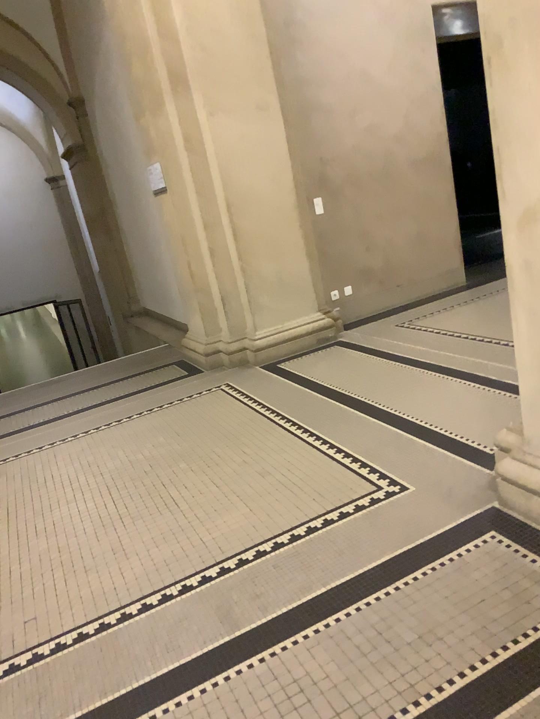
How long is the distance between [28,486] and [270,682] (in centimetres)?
233

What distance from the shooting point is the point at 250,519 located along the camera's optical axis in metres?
2.69

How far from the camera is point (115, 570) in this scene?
2.52 meters

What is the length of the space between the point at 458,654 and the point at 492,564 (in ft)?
1.40

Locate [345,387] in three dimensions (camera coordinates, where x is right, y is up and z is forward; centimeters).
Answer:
(53, -24, 405)

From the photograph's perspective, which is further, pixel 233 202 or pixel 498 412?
pixel 233 202

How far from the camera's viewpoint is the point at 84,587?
8.02ft

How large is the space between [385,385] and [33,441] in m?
2.54

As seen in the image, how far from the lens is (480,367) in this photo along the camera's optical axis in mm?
3883

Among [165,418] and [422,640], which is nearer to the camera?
[422,640]

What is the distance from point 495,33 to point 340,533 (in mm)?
1868

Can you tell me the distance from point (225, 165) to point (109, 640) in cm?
380

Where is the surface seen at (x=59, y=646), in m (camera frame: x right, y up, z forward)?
(-0.75, -1.05, 2.12)

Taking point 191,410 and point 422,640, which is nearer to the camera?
point 422,640

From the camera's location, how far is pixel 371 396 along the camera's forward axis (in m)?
3.81

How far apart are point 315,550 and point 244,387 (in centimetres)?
227

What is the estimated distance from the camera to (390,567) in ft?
7.06

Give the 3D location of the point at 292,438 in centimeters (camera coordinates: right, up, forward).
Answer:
(14, -50, 347)

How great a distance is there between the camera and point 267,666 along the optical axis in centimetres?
183

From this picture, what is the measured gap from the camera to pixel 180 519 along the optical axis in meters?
2.82

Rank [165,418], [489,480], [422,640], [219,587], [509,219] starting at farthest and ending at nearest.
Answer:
1. [165,418]
2. [489,480]
3. [219,587]
4. [509,219]
5. [422,640]

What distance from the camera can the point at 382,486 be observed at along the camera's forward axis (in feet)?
8.93

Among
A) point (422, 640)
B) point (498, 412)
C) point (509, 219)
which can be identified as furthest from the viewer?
point (498, 412)
